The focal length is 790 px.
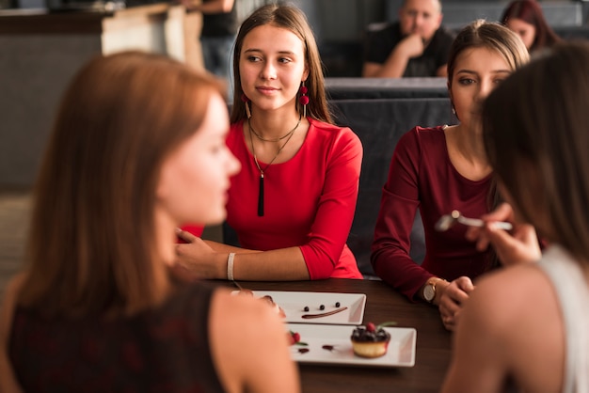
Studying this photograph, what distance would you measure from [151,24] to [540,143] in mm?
5634

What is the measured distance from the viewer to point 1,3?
20.6 feet

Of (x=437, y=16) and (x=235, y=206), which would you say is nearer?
(x=235, y=206)

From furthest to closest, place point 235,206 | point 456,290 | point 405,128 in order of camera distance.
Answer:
point 405,128
point 235,206
point 456,290

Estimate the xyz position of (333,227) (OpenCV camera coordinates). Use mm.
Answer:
(101, 79, 2037)

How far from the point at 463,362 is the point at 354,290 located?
2.39 ft

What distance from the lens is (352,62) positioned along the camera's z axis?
6551 mm

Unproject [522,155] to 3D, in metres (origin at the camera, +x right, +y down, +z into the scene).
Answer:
(0.30, -0.05, 1.03)

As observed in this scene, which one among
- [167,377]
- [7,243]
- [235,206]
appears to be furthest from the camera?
[7,243]

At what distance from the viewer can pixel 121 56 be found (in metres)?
0.96

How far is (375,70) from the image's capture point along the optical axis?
4641mm

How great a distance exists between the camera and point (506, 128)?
104cm

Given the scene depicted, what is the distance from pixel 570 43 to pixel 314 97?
48.7 inches

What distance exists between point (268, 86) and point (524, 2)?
2583mm

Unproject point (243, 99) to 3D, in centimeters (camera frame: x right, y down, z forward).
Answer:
(-15, -28, 227)

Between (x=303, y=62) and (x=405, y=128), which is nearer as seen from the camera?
(x=303, y=62)

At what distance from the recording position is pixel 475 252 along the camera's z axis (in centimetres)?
207

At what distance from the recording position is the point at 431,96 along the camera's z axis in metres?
2.87

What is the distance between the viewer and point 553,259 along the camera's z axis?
1.00 meters

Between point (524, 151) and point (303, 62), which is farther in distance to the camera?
point (303, 62)

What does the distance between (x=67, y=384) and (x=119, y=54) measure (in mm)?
408

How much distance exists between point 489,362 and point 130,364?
0.46 m

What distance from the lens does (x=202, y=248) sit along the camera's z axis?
6.29 feet
